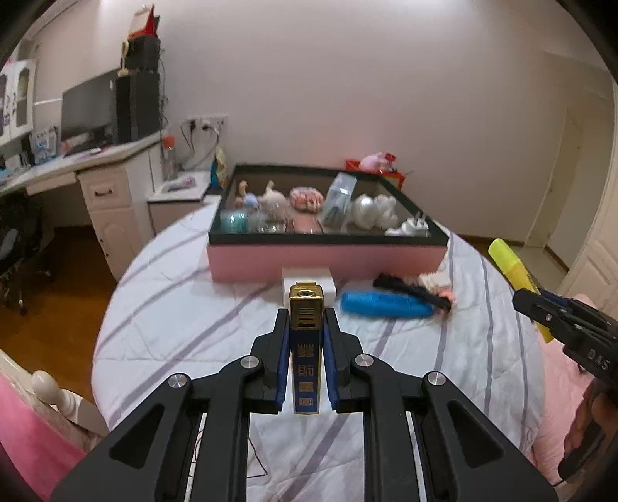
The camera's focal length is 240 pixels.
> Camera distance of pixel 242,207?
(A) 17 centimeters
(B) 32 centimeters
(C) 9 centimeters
B
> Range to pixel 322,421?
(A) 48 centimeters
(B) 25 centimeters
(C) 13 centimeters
C
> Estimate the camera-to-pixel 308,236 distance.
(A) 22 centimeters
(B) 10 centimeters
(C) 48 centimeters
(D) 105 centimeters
A
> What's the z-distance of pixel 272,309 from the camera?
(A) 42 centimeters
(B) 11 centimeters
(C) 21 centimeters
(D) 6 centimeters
C
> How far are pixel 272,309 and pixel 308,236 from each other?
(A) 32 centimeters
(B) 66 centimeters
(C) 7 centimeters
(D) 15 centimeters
C
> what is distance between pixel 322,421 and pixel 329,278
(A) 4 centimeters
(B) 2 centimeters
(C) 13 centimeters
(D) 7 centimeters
C
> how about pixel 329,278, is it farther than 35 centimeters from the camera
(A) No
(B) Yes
A
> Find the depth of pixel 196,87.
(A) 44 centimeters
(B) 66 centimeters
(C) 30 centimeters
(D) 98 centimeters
D
